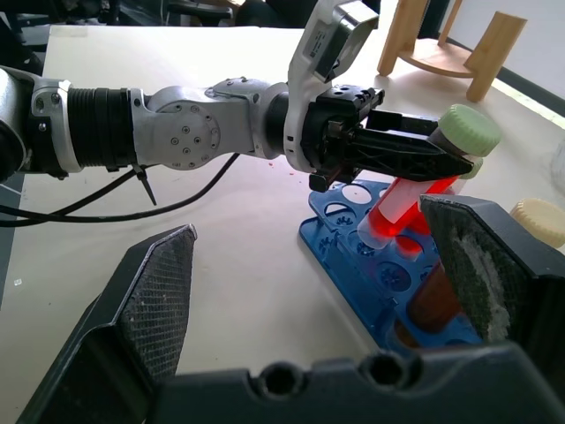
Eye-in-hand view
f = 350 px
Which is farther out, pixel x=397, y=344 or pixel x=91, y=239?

Looks like pixel x=91, y=239.

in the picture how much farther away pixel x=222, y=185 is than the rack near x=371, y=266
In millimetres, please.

Pixel x=222, y=185 is 108 mm farther back.

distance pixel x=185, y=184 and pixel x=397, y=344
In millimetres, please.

Just about 238 mm.

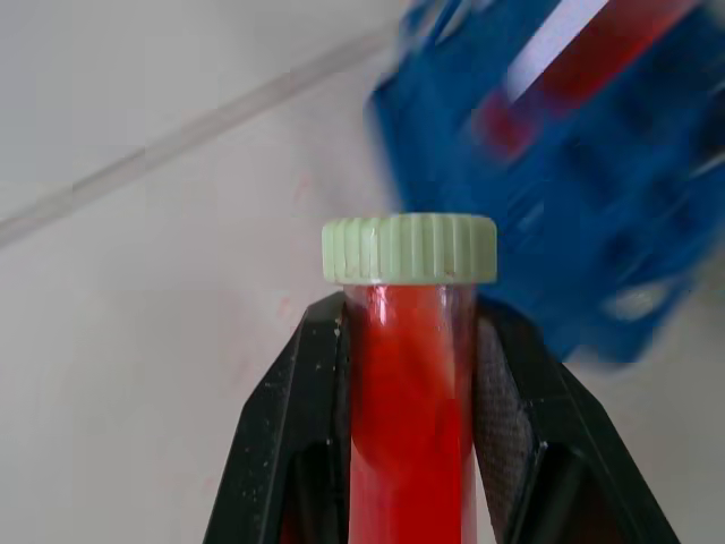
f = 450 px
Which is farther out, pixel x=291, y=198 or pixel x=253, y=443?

Looks like pixel x=291, y=198.

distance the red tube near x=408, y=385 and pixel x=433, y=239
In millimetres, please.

Just about 26 mm.

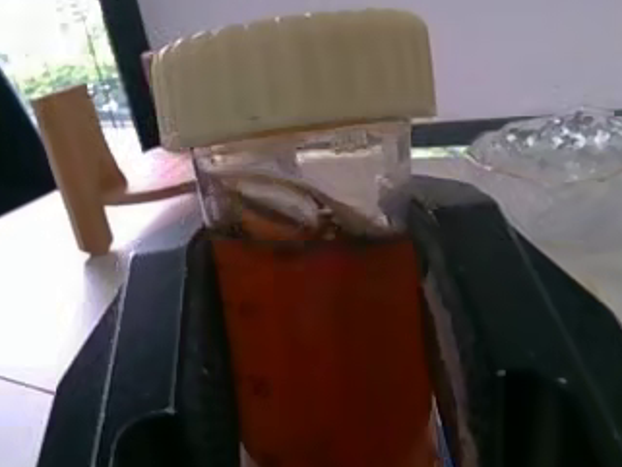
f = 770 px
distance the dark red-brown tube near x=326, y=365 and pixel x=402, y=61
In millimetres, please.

Just about 35 mm.

